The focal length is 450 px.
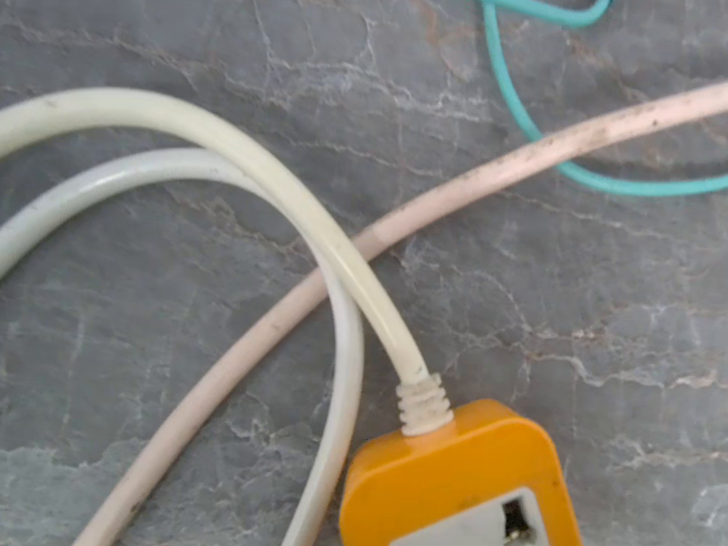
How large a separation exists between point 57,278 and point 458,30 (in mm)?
124

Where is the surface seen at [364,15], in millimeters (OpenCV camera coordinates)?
(2, -68, 139)

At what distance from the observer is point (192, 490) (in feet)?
0.399

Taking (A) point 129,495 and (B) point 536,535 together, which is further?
(A) point 129,495

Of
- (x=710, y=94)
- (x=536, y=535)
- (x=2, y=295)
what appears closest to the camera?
(x=536, y=535)

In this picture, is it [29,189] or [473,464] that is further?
[29,189]

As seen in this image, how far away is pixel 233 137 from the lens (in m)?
0.115

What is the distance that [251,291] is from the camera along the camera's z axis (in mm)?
128

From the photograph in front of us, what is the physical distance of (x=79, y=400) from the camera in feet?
0.415

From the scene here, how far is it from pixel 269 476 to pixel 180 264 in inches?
2.24

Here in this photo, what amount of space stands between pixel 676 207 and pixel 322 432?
4.87 inches

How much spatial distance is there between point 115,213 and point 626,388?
5.82 inches

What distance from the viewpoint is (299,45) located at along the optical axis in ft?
0.453

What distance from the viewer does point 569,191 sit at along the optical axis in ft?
0.422

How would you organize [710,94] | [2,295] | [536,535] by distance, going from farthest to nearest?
[2,295] → [710,94] → [536,535]

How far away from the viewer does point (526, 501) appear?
0.088 m

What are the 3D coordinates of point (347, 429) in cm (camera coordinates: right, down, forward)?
(-0.4, 3.8, 11.7)

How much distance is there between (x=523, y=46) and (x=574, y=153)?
0.042 m

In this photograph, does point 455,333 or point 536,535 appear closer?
point 536,535

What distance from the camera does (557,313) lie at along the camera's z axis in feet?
0.406

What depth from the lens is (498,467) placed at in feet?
0.292

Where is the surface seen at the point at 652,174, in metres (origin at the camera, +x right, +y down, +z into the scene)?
(0.090, -0.029, 0.128)

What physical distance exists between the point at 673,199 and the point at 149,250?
151 mm
